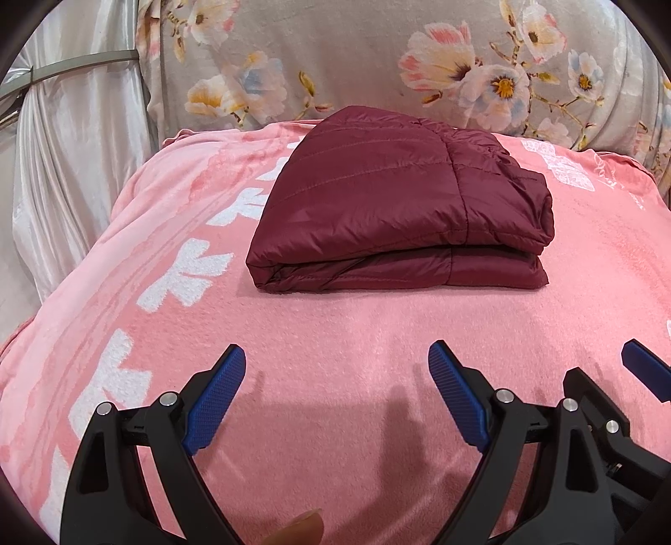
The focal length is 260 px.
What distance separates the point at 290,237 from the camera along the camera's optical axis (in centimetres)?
17.6

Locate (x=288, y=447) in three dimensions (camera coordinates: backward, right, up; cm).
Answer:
(-11.1, -2.4, -9.2)

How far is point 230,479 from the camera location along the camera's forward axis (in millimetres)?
95

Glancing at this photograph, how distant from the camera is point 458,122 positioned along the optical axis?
506mm

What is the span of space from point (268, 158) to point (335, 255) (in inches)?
16.40

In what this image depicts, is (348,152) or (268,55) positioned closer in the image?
(348,152)

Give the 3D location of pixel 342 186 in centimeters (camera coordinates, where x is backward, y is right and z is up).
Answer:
(-18.2, 0.6, 6.3)

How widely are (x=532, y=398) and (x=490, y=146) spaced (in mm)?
243

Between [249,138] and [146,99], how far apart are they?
335mm

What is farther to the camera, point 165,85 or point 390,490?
point 165,85

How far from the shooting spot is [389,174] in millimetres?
176

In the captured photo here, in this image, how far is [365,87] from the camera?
0.476 meters

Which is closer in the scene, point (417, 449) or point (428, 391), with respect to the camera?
point (417, 449)

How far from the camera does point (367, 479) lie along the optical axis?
94 mm

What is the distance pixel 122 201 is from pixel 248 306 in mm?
529

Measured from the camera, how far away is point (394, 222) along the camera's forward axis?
0.518 ft

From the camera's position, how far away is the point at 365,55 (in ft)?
1.332

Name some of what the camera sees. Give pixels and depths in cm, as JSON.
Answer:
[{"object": "pink blanket", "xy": [336, 336], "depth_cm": 16.6}]
